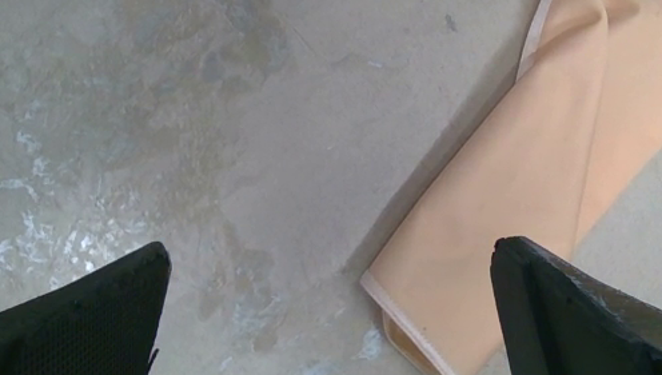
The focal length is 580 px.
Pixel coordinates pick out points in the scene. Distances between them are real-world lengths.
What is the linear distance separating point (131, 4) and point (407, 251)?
190 mm

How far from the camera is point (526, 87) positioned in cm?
31.4

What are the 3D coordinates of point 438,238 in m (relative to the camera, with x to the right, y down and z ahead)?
(0.059, 0.028, 0.314)

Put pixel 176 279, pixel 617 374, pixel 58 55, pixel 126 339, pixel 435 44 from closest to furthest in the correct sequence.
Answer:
pixel 617 374, pixel 126 339, pixel 58 55, pixel 176 279, pixel 435 44

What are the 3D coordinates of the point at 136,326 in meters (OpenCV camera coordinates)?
(-0.043, 0.031, 0.134)

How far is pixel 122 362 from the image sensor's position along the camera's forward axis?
126 millimetres

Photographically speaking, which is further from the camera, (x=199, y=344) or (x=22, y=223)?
(x=199, y=344)

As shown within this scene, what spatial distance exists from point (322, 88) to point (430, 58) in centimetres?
6.7

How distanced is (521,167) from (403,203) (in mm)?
70

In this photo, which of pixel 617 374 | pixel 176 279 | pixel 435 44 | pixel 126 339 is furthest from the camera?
pixel 435 44

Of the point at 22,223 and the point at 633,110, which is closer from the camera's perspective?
the point at 22,223

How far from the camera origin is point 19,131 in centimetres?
28.0

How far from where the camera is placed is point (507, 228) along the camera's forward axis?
1.062 feet

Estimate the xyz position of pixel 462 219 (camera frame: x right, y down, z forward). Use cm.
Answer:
(7.3, 1.7, 31.6)

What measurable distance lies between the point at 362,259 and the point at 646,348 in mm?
252

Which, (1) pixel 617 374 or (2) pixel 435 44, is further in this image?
(2) pixel 435 44

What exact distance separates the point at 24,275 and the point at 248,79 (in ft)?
0.48

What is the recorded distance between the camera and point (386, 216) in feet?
1.09

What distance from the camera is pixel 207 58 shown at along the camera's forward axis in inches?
11.70

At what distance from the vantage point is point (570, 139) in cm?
31.7

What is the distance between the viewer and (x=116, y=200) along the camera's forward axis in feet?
0.97

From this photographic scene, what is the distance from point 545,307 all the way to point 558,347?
1.0 centimetres

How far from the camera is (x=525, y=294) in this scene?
13.7cm
